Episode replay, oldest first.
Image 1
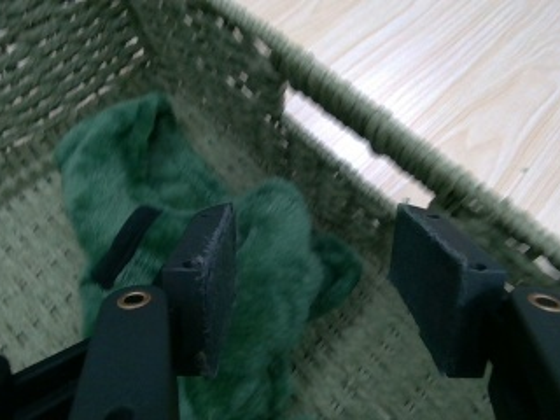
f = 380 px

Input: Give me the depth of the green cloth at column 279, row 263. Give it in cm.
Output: 16.3 cm
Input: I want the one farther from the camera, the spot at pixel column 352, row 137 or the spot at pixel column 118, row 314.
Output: The spot at pixel column 352, row 137
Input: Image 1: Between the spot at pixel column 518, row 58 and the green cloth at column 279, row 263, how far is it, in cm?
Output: 27.8 cm
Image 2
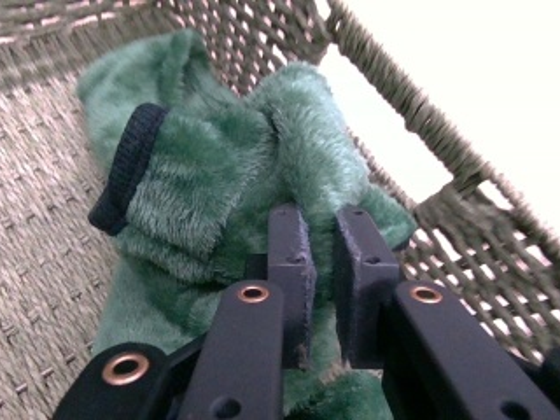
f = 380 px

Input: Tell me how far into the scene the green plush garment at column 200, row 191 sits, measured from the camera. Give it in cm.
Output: 12.8 cm
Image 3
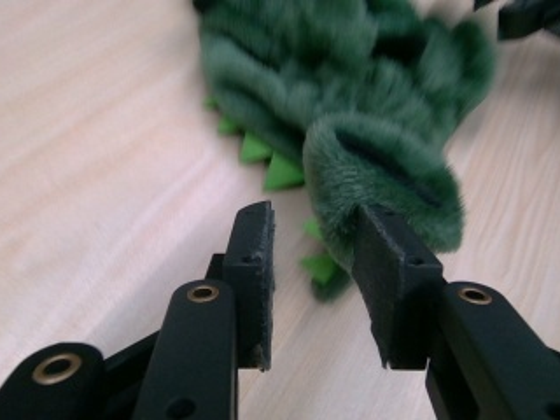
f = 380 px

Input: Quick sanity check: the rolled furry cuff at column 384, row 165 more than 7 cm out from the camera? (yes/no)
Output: Yes
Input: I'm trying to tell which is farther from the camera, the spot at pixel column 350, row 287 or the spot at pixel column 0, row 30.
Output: The spot at pixel column 0, row 30
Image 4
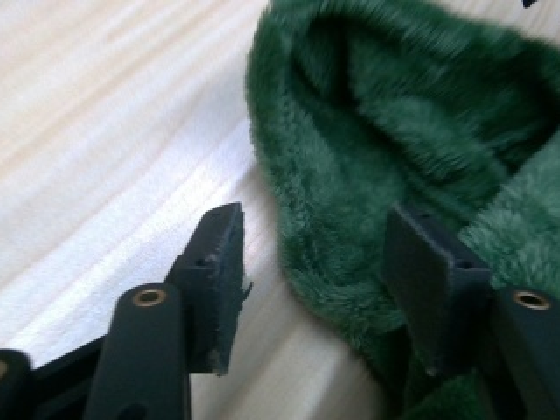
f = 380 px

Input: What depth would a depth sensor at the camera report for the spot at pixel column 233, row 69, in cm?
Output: 17.2 cm
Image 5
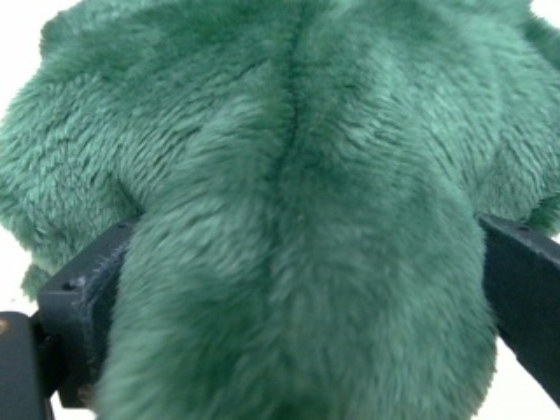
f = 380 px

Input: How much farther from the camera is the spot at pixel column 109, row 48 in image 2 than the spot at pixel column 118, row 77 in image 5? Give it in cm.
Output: 16.0 cm
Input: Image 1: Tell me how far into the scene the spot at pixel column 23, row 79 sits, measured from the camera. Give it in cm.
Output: 23.7 cm
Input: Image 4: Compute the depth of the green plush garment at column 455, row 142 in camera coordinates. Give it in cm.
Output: 13.3 cm
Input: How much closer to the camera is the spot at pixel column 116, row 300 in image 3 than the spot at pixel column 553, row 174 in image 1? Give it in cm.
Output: 10.7 cm
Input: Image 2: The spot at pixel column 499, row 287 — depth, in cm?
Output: 16.2 cm
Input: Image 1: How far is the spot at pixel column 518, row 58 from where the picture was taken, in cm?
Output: 30.2 cm
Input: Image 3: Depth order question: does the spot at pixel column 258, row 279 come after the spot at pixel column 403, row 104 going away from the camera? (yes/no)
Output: No
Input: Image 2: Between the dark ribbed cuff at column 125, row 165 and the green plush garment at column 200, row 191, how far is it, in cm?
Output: 2.8 cm
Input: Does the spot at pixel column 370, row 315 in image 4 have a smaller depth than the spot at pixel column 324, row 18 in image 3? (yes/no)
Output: Yes
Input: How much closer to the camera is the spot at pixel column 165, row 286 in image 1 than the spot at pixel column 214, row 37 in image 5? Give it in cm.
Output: 2.3 cm
